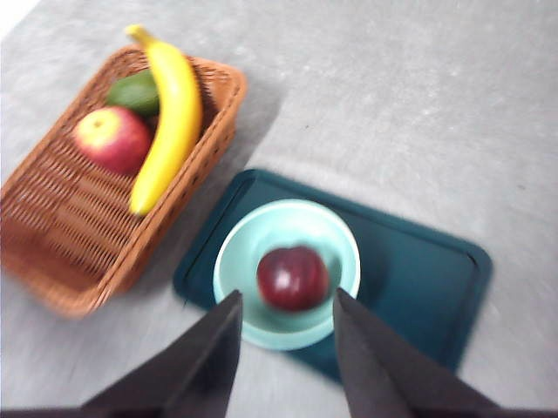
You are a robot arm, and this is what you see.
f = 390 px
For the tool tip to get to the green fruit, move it 16.5 cm left, 3.4 cm up and 34.5 cm forward.
